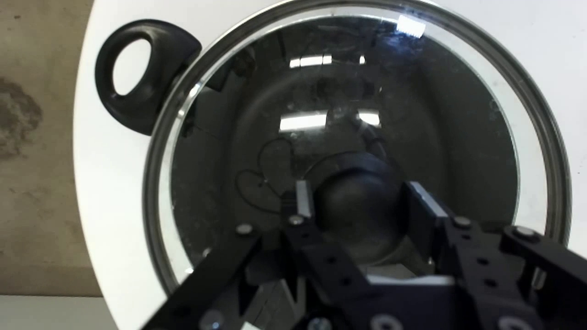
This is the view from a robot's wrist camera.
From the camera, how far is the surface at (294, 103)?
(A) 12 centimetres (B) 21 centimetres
B
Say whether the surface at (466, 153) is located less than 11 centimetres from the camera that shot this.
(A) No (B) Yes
A
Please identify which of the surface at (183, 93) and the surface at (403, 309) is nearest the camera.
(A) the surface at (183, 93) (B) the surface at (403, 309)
B
